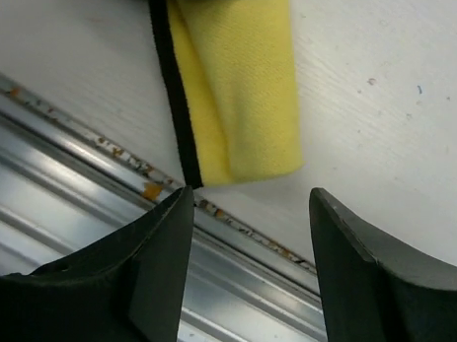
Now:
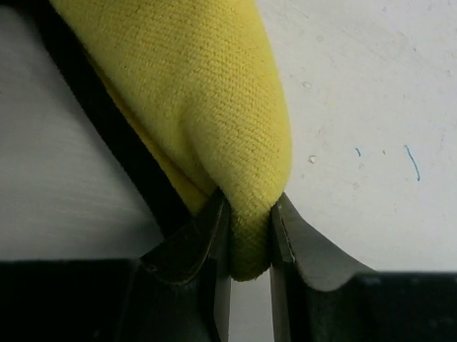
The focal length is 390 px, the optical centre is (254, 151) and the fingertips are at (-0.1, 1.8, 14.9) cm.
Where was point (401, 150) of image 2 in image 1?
out of view
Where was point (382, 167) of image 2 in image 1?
[443, 110]
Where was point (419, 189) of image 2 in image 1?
out of view
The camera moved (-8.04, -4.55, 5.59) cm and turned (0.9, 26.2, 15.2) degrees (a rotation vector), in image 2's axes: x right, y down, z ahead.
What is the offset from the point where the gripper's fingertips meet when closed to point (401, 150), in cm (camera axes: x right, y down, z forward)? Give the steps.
In image 1: out of view, so can't triangulate
Estimated depth ≈ 22.2 cm
Right of the camera = (x - centre x) * depth / focal length = (401 - 254) * 22.2 / 390 = 8.4 cm
Down from the camera = (y - centre y) * depth / focal length = (150 - 151) * 22.2 / 390 = -0.1 cm
From the fingertips = (right, down, depth) - fingertips = (8.4, -0.1, 22.2) - (-0.1, 1.8, 14.9) = (8.5, -1.9, 7.3) cm
If I closed now, would that point be between the fingertips? no
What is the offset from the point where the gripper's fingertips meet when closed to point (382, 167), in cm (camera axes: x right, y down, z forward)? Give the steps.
In image 1: (443, 110)
Lens distortion: small
Without the rotation = (443, 110) rotated by (-0.9, -26.2, -15.2) degrees = (239, 99)
Disparity in x = 239 - 382 = -143 px
Pixels from centre = 239 - 254 = -15 px
Depth = (focal length * move right - pixels from centre * move ahead) / disparity = (390 * (-8.04) - (-15) * 5.59) / (-143) = (-3135.6 - (-83.85)) / (-143) = -3051.75 / (-143) = 21.3 cm
Right of the camera = (x - centre x) * depth / focal length = (382 - 254) * 21.3 / 390 = 7.0 cm
Down from the camera = (y - centre y) * depth / focal length = (167 - 151) * 21.3 / 390 = 0.9 cm
From the fingertips = (right, down, depth) - fingertips = (7.0, 0.9, 21.3) - (-0.1, 1.8, 14.9) = (7.1, -0.9, 6.4) cm
If I closed now, would that point be between the fingertips? no
